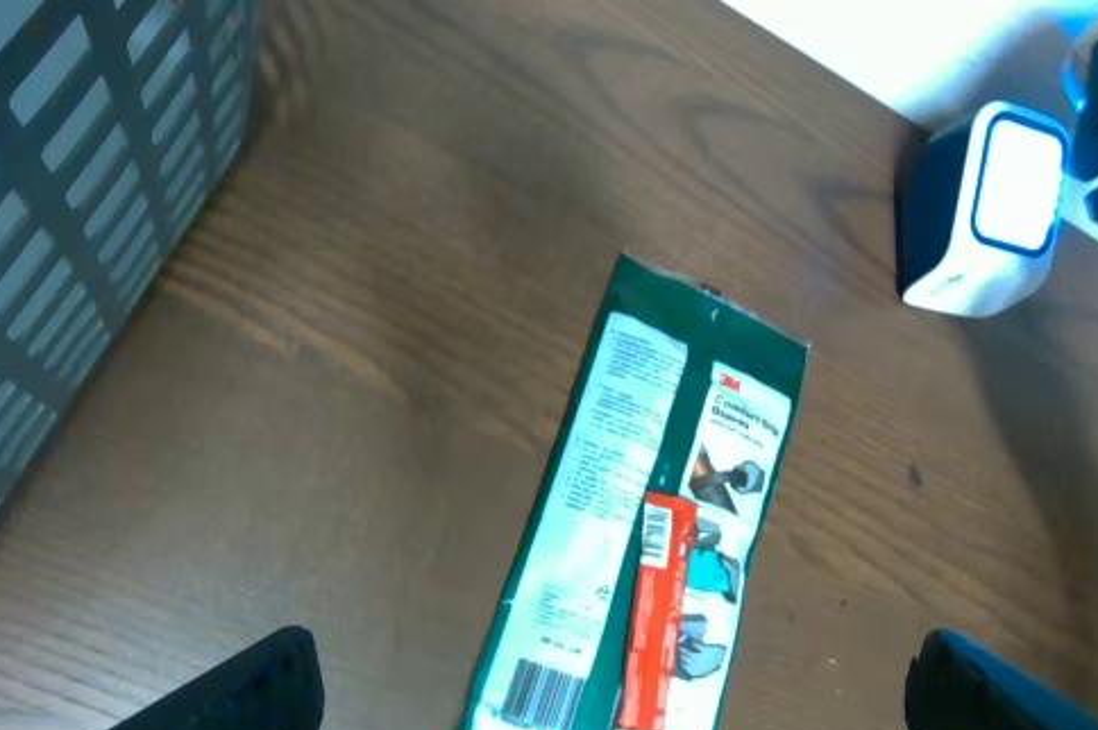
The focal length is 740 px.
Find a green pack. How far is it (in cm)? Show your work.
Position in the image: (690, 375)
Edge pixels: (529, 519), (744, 586)
Size in pixels = √((744 − 529)² + (586 − 519)²) = 225 px
Real size ≈ 12.8 cm
Depth = focal length × real size / size in pixels = 740 × 12.8 / 225 = 42.1 cm
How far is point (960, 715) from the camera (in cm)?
8.2
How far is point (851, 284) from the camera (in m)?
0.506
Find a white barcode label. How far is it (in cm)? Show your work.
Position in the image: (545, 690)
Edge pixels: (508, 688), (575, 710)
Size in pixels = √((575 − 508)² + (710 − 688)²) = 71 px
Real size ≈ 3.6 cm
Depth = focal length × real size / size in pixels = 740 × 3.6 / 71 = 37.5 cm
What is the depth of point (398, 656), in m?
0.357
